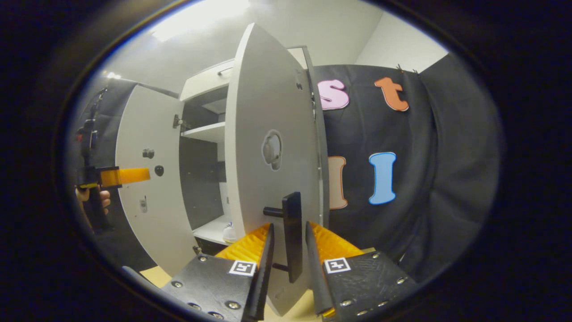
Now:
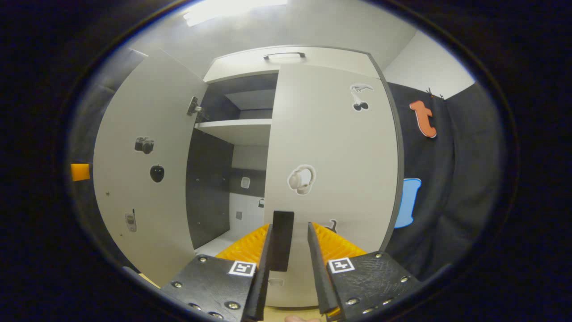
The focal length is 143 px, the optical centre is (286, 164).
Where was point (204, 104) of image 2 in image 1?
[185, 117]
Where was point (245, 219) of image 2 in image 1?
[234, 203]
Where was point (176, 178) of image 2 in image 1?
[173, 173]
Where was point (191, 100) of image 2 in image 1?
[174, 117]
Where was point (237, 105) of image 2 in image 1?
[214, 111]
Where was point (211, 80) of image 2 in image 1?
[185, 99]
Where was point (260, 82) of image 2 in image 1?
[222, 93]
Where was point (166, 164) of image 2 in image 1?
[164, 163]
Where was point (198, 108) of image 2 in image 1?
[180, 121]
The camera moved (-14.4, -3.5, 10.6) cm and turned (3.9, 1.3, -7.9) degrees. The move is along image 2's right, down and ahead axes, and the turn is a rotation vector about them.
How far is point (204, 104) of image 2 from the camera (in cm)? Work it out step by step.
Same point in image 1: (185, 117)
Lens distortion: too large to triangulate
Depth by eye ≈ 35.2 cm
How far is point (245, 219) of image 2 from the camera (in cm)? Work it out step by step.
Same point in image 1: (234, 203)
Lens distortion: too large to triangulate
Depth by eye ≈ 56.6 cm
